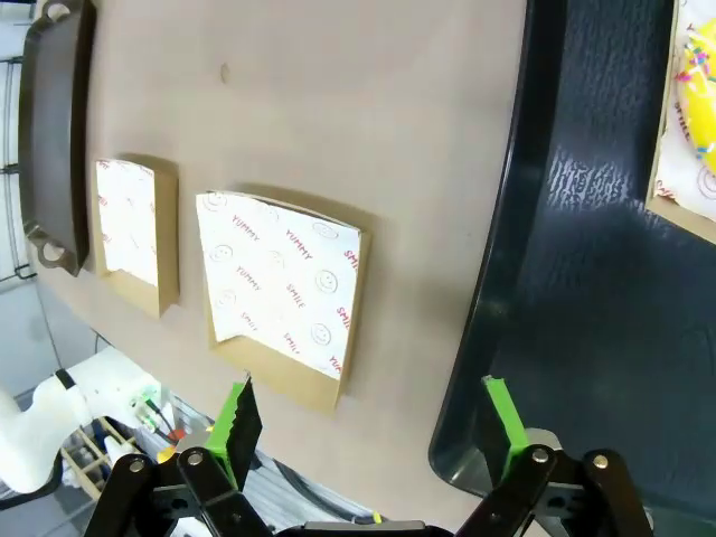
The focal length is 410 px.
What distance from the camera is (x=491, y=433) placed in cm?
11.2

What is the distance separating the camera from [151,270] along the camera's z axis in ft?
1.239

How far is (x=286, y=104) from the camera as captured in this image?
0.844ft

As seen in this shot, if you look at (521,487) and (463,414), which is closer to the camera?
(521,487)

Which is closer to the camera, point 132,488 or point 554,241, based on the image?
point 132,488

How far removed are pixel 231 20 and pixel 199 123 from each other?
8.9cm

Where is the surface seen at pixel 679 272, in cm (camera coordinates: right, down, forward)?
(16.7, -0.3, 16.9)

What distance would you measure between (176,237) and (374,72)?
23.7cm

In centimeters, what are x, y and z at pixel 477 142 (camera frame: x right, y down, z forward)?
(6.3, -7.4, 21.0)

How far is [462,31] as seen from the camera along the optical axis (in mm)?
193

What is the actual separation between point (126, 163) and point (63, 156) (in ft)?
0.726

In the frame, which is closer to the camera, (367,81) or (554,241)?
(554,241)

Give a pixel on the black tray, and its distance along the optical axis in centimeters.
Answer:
(604,281), 19.2 centimeters

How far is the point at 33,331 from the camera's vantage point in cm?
304.0

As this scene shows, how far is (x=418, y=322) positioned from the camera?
0.850 feet

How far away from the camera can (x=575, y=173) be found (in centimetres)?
18.5

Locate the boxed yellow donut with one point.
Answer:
(699, 94)

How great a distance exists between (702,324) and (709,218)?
6.4 centimetres

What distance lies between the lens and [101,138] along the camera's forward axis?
381 mm
